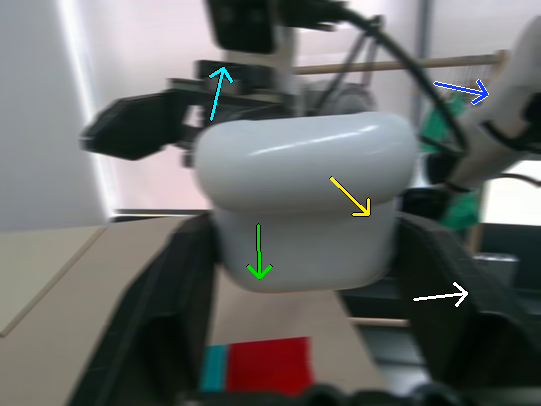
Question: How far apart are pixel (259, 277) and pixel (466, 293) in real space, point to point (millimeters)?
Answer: That's roughly 51 millimetres.

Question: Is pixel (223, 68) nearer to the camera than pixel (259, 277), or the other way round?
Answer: Should be pixel (259, 277).

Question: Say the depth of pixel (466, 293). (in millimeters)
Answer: Close to 61 millimetres.

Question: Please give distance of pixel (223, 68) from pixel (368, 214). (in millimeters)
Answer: It comes to 125 millimetres.

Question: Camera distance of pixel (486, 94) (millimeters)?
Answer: Its depth is about 299 millimetres.

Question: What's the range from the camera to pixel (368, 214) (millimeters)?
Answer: 85 millimetres, roughly.

